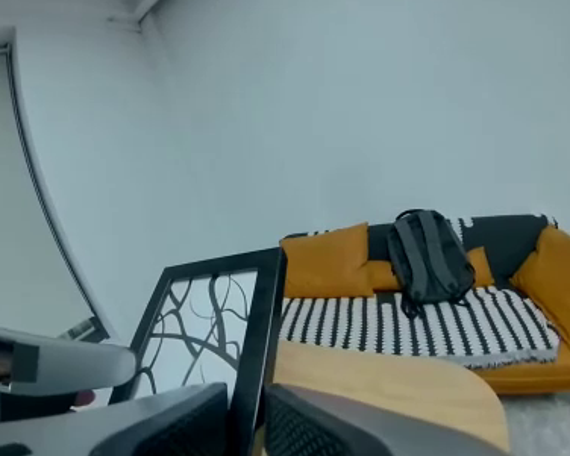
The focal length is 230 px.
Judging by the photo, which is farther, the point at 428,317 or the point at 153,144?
the point at 153,144

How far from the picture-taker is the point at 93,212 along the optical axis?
3.436 ft

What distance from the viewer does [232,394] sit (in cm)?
9.4

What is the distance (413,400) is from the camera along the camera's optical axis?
0.435 metres

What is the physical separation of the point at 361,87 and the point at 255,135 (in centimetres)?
66.1

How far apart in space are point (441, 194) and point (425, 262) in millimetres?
387

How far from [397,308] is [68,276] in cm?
172.9

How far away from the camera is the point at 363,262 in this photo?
43.84 inches

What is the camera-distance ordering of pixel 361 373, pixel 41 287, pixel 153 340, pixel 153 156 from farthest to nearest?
pixel 153 156 → pixel 41 287 → pixel 361 373 → pixel 153 340

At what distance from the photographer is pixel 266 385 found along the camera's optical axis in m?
0.095

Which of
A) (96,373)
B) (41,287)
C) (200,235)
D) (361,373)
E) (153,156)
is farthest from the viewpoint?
(200,235)

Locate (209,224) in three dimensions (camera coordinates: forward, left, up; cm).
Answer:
(177.4, 59.5, 3.6)

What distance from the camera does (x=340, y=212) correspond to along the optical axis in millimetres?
1339

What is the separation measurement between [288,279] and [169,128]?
1.425 meters

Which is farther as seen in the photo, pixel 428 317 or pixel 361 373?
pixel 428 317

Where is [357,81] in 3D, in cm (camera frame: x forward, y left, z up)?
(111.7, -37.9, 75.5)

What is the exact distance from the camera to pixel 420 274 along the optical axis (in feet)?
3.046

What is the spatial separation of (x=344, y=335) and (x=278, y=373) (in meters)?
0.343

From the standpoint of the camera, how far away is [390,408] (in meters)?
0.432

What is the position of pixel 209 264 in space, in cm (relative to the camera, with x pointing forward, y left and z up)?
(14.5, 5.0, -2.3)

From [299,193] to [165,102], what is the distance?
1.273 m

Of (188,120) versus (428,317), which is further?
(188,120)

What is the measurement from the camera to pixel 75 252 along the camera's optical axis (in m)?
0.932
